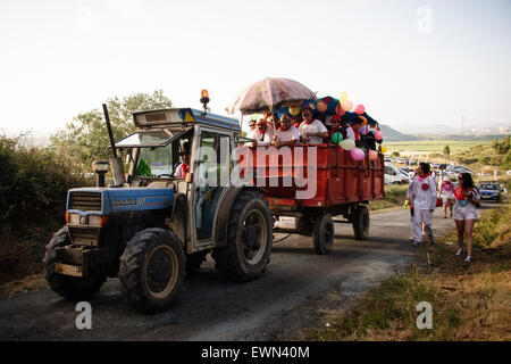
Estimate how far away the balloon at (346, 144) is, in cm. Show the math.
Edge pixels: (338, 144), (355, 144)
Physical size: about 37.3 cm
Apparent size = 355 - 338 = 17 px
Focal length: about 410 px
Depth = focal length * physical size / apparent size = 410 * 37.3 / 17 = 899.6 cm
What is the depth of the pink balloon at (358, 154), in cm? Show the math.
Edge pixels: (349, 154), (365, 154)
Physical size: about 35.7 cm
Apparent size = 365 - 349 = 16 px
Depth = focal length * physical size / apparent size = 410 * 35.7 / 16 = 914.8 cm
